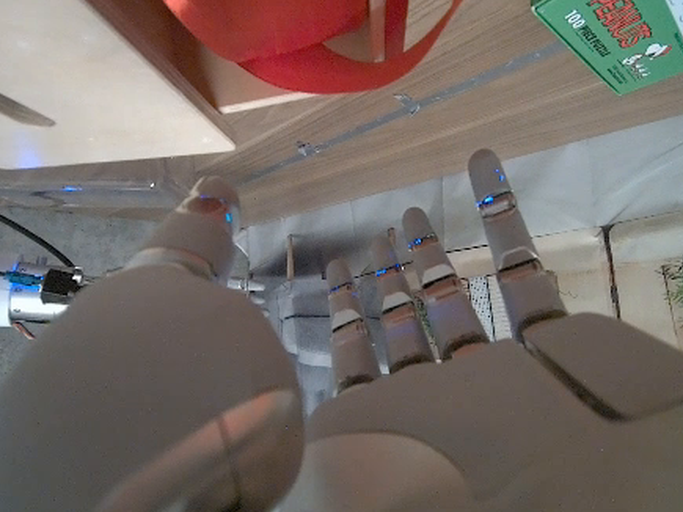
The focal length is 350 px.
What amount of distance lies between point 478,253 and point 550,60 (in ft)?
1.080

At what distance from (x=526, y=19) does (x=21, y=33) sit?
30.7 centimetres

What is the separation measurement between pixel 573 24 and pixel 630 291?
0.439m

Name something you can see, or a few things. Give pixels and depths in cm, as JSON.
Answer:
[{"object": "green printed box", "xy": [631, 29], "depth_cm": 20.1}]

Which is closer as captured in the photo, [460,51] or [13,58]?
[13,58]

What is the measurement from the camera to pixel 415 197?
0.717 m

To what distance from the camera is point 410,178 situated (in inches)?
26.33

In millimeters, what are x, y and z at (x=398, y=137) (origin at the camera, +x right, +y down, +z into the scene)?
(79, -148, 481)

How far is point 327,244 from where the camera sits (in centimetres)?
87.0

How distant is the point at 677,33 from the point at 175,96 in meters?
0.283

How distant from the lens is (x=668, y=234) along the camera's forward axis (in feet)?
1.488

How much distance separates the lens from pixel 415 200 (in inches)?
28.20

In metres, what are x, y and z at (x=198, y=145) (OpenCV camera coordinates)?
(-0.077, -0.055, 0.197)

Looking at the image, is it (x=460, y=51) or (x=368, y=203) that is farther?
(x=368, y=203)

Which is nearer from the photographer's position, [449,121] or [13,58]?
[13,58]

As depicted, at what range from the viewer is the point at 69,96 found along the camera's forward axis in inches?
5.70

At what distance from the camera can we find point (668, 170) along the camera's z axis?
0.456 meters

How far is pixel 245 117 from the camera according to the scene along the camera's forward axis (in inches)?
16.04
